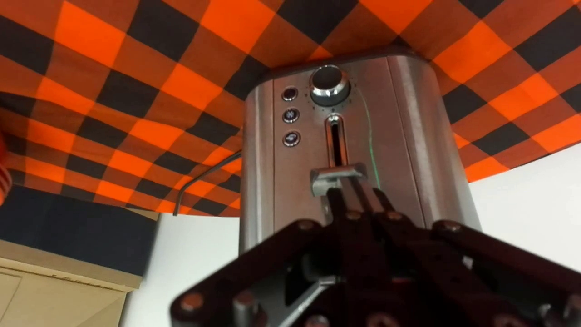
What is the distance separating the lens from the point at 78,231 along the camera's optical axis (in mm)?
754

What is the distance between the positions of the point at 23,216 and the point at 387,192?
2.592ft

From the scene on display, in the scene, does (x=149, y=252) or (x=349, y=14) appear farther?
(x=149, y=252)

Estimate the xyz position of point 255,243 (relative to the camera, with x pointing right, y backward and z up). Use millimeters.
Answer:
(-21, -199, -47)

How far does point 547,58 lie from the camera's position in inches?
9.86

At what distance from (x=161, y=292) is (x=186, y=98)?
64.6 centimetres

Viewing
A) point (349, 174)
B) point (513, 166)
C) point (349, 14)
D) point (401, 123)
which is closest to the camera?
point (349, 174)

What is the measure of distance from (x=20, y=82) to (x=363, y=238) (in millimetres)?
316

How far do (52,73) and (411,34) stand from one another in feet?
0.923

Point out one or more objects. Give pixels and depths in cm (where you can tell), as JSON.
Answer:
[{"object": "power cord", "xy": [199, 177]}, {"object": "knob", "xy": [327, 84], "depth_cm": 21.4}, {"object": "lever switch", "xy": [324, 175], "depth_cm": 17.6}]

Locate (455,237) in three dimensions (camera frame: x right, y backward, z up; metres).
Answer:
(0.057, -0.116, -0.025)

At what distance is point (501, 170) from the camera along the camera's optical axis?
1.240ft

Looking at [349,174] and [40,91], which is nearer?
[349,174]

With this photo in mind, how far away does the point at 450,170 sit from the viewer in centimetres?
19.1

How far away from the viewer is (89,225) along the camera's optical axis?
0.777 m

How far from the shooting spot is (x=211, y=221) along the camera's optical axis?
777 mm

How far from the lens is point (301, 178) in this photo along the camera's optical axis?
0.668 ft

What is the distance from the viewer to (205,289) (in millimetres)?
91
